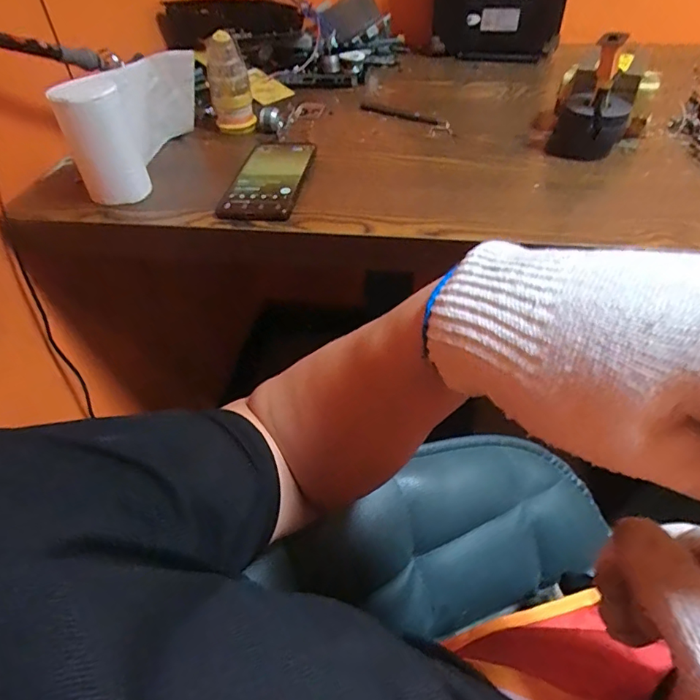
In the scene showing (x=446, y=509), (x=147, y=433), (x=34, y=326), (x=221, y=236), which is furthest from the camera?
(x=34, y=326)

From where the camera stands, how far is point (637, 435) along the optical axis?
0.536 feet

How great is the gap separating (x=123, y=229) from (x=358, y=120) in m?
0.317

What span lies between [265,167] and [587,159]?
351mm

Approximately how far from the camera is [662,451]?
165mm

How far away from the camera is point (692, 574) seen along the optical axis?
0.623 feet

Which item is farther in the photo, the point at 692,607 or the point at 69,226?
the point at 69,226

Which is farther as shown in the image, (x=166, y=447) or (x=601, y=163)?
(x=601, y=163)

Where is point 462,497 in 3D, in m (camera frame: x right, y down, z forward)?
(0.103, 0.136, 0.456)

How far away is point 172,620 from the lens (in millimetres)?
194

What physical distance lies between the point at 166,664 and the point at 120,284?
1.840 ft

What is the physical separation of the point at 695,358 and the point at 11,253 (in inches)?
27.75

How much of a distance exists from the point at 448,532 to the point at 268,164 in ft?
1.377

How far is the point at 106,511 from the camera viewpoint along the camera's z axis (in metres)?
0.214

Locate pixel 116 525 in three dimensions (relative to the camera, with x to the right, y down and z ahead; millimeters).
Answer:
(-101, 76, 214)

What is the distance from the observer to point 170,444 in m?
0.283

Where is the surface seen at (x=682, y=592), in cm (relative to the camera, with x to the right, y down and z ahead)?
(12.6, 9.2, 18.8)

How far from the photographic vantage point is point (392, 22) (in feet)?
2.529

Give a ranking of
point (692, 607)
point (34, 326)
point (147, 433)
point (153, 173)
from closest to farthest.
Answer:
point (692, 607) → point (147, 433) → point (153, 173) → point (34, 326)

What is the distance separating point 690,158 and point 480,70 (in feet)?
1.079

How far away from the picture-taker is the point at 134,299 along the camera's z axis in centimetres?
67.4

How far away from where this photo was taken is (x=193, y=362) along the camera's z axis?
0.773 m

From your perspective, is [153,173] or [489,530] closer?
[489,530]
